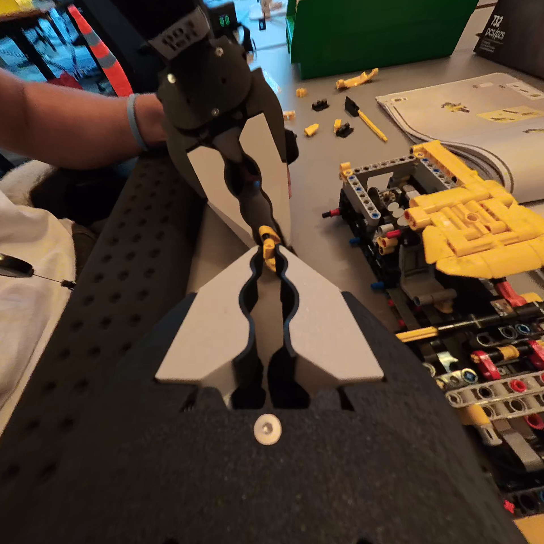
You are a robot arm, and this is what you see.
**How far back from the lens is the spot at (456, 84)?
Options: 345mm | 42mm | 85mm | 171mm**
345mm

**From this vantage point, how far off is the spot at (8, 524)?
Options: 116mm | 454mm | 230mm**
116mm

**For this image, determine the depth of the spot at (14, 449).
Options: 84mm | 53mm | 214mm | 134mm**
134mm

